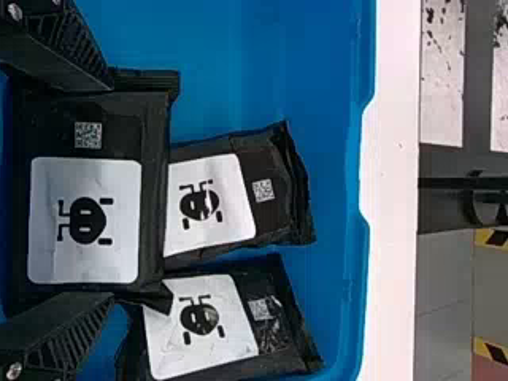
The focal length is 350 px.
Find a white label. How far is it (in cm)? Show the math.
Position in the image: (86, 189)
Endpoints: (82, 281), (86, 159)
Apparent span = √((86 − 82)² + (281 − 159)²) = 122 px
Physical span ≈ 6.5 cm
Depth = focal length × physical span ÷ apparent span = 350 × 6.5 ÷ 122 = 18.6 cm
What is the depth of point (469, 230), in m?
1.964
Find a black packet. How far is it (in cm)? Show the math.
Position in the image: (238, 194)
Endpoints: (221, 137), (241, 247)
Apparent span = √((241 − 221)² + (247 − 137)²) = 112 px
Physical span ≈ 7.2 cm
Depth = focal length × physical span ÷ apparent span = 350 × 7.2 ÷ 112 = 22.5 cm
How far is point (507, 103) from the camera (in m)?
2.174
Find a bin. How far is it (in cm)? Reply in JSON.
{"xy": [273, 57], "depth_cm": 27.7}
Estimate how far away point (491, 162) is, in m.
2.090
